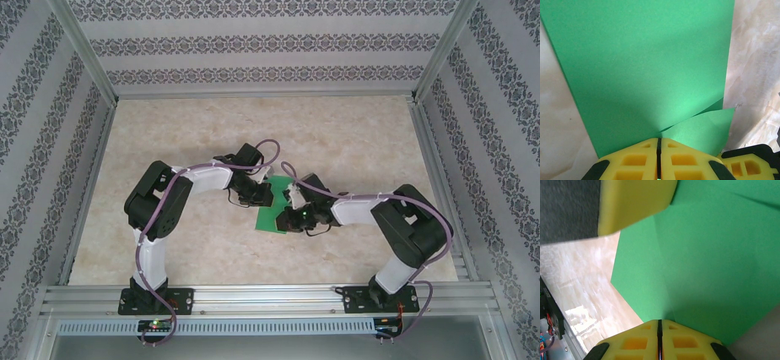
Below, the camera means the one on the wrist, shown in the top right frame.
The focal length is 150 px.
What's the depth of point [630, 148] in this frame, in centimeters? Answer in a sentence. The distance from the camera to point [630, 148] is 7.4 centimeters.
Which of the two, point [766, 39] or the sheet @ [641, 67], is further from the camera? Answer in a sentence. Between point [766, 39] and the sheet @ [641, 67], the object deeper in the scene is point [766, 39].
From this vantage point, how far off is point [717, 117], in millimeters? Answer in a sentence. The distance between the lens and point [717, 117] is 123 millimeters.
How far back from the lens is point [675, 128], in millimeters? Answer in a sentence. Seen from the camera, point [675, 128] lies at a depth of 98 millimeters.
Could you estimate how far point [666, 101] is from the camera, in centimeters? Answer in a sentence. Measured from the camera, point [666, 101] is 8.7 centimeters away.
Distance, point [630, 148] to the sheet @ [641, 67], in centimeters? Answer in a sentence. From point [630, 148] to the sheet @ [641, 67] it is 4.1 centimeters.
